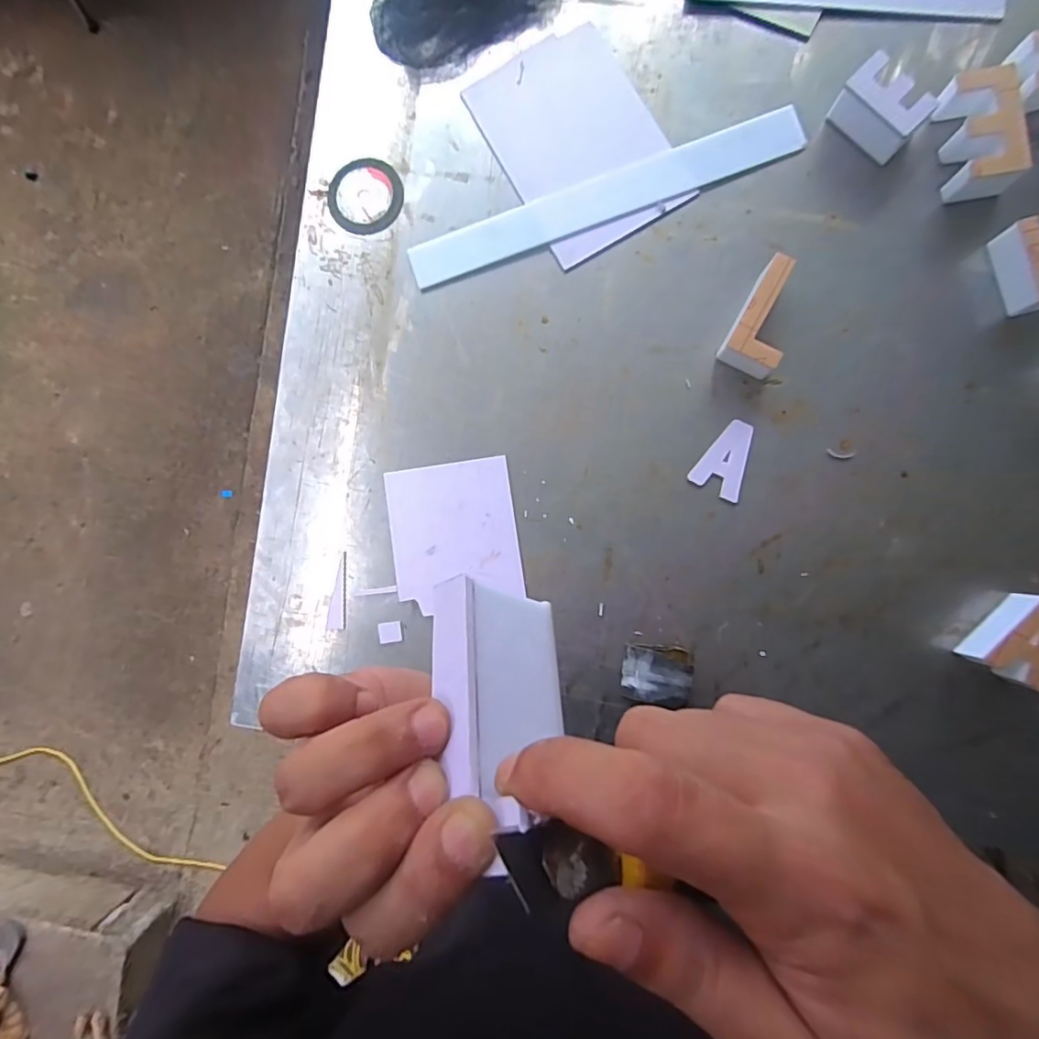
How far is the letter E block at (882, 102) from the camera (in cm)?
58.0
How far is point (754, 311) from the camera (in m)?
0.555
